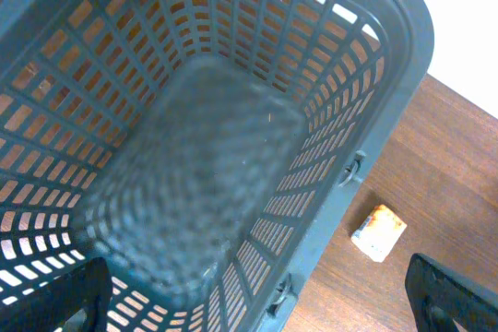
How much space is there between your fingertips and the grey basket at (x=199, y=193) (inches)? No need to be exact.
15 inches
